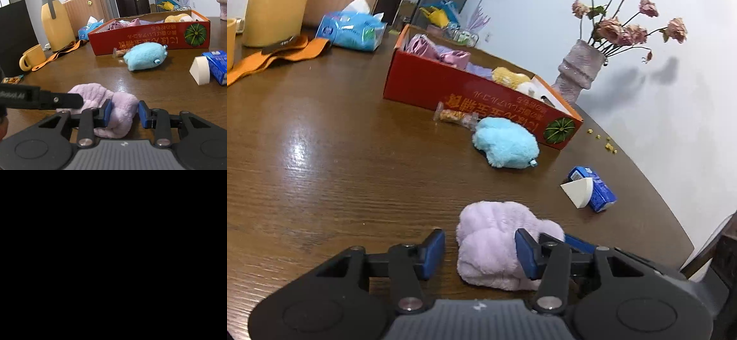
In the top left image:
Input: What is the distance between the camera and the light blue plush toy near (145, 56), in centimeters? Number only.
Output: 25.0
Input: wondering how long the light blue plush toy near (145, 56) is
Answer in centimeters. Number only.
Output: 9.2
